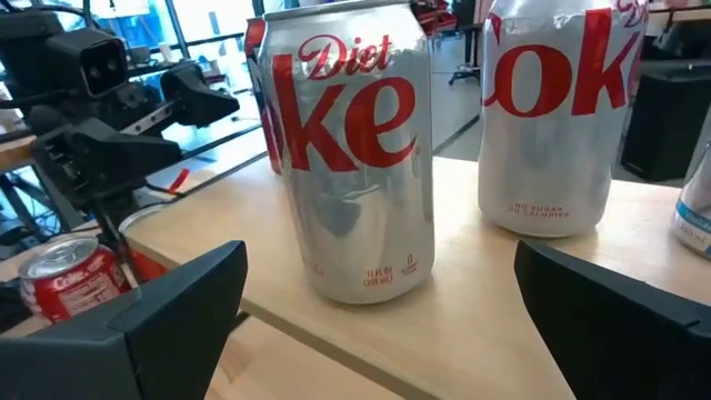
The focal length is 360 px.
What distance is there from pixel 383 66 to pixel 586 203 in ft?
0.419

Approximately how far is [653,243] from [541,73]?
0.108 metres

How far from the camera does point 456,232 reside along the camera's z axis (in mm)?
212

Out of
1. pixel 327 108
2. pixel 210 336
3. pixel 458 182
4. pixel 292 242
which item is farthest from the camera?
pixel 458 182

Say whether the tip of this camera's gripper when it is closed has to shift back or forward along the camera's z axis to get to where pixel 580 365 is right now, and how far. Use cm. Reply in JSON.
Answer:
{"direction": "back", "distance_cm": 2.8}

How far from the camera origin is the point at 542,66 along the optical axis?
0.148m

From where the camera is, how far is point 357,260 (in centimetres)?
14.9

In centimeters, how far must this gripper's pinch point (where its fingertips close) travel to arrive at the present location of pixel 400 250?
4.2

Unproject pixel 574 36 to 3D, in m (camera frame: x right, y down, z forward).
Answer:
(0.086, -0.064, 0.140)

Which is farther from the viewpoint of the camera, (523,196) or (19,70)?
(19,70)

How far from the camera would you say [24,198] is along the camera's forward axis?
201.0 centimetres

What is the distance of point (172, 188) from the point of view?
572 millimetres

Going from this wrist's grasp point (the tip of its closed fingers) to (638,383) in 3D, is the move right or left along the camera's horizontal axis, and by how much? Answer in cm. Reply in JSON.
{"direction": "right", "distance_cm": 4.2}

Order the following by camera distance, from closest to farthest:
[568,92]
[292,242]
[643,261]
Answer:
[568,92]
[643,261]
[292,242]

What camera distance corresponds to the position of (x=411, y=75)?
12.0cm

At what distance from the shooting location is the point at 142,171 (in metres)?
0.296

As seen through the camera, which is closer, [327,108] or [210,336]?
[210,336]

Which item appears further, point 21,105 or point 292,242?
point 21,105

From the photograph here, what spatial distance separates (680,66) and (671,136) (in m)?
0.480

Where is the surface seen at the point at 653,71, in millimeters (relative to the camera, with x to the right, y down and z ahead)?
(1830, -793, 2197)

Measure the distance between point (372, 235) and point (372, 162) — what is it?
3.1cm

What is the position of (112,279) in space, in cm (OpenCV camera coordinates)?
(-20.2, 6.5, 29.9)

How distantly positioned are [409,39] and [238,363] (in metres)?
0.316

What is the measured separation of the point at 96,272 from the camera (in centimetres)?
28.6

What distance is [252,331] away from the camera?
361 millimetres

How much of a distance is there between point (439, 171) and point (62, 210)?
155.9 cm

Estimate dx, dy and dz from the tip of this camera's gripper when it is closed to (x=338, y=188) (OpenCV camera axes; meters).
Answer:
(-0.017, -0.023, 0.024)
